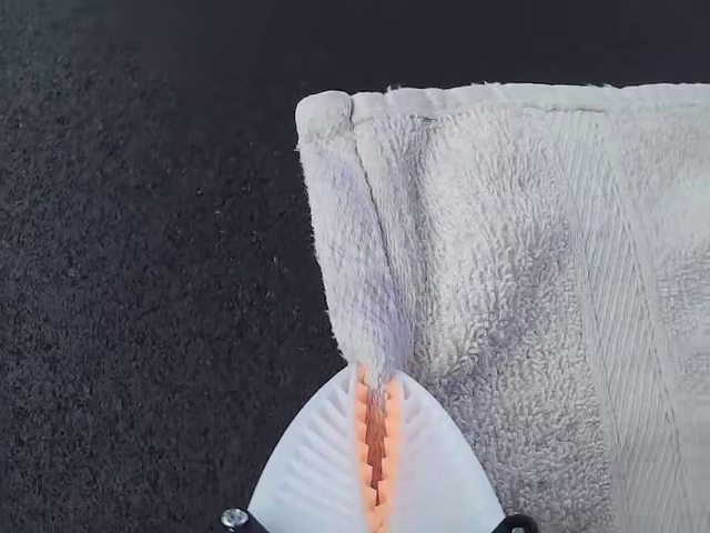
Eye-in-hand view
**Question:** Which would the camera see as farther away: the point at (x=62, y=58) or the point at (x=105, y=416)?
**Answer:** point at (x=62, y=58)

**Question:** Which would the camera see as farther away: the point at (x=616, y=116) or the point at (x=125, y=414)?
**Answer:** point at (x=616, y=116)

**Question:** Camera-to-point at (x=616, y=217) range? Report lengths in meters.
**Answer:** 0.14

**Question:** What is the depth value of the point at (x=505, y=212)? Report lengths in meters.
**Answer:** 0.14

